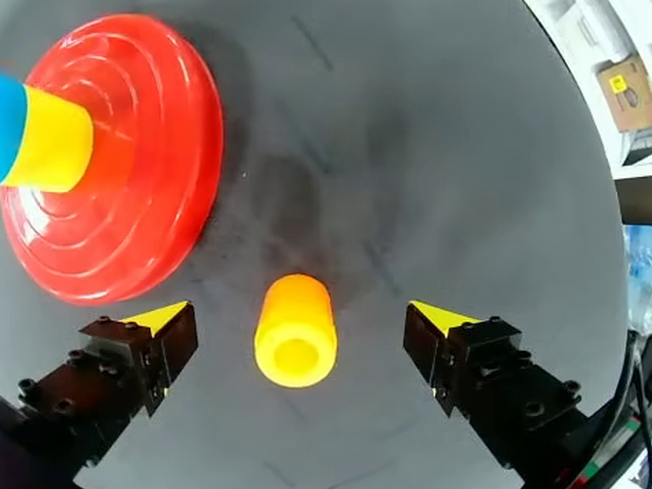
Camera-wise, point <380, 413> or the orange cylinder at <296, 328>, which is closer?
the orange cylinder at <296, 328>
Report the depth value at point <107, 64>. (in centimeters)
roughly 9.9 cm
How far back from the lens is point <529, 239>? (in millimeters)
roughly 148 mm
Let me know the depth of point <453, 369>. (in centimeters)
roughly 7.2 cm
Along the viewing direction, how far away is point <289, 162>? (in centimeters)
roughly 13.4 cm
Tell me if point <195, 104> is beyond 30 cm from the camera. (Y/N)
N
